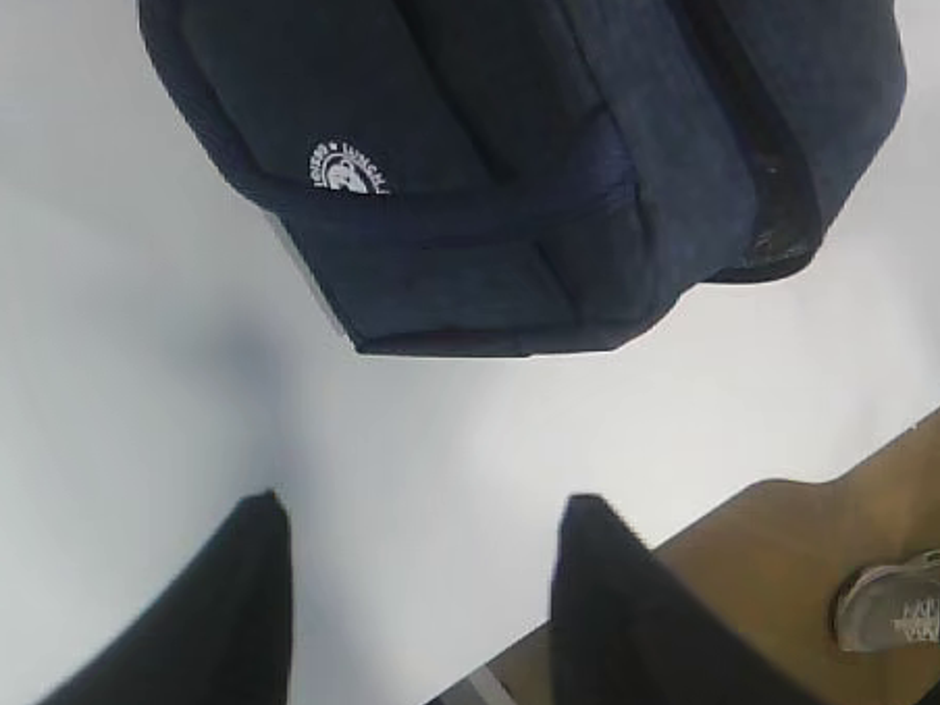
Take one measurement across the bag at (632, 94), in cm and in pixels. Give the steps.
Actual span ≈ 22.7 cm
Endpoints: (171, 94), (901, 94)
Span in pixels = 901 - 171 = 730 px
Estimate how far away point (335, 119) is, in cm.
28.8
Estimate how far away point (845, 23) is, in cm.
30.3
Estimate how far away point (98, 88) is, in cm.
36.9
